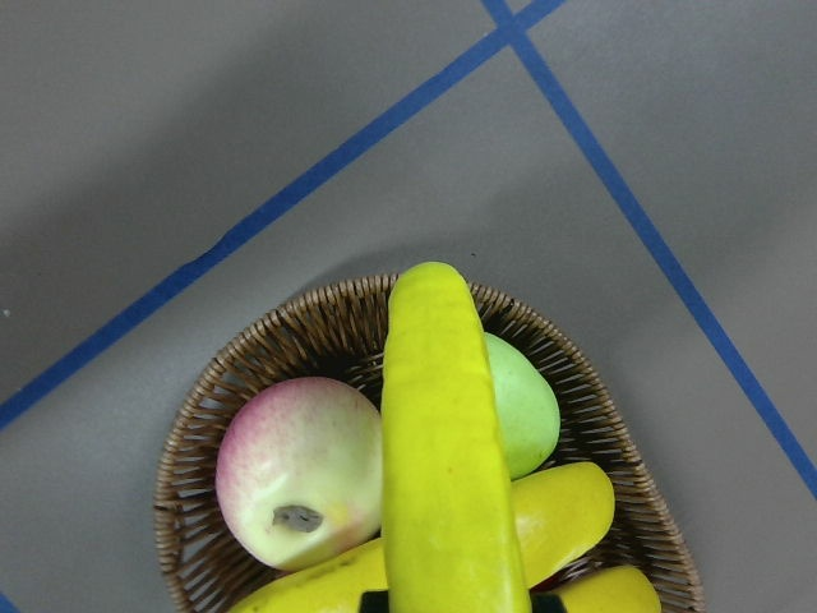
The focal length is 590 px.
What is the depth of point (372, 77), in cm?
30.1
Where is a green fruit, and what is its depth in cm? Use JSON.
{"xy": [526, 399], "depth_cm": 25.6}
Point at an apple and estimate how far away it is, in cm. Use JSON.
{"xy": [299, 475], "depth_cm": 24.0}
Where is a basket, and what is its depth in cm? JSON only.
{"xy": [327, 332], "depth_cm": 28.9}
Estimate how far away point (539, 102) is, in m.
0.310
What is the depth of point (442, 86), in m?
0.305
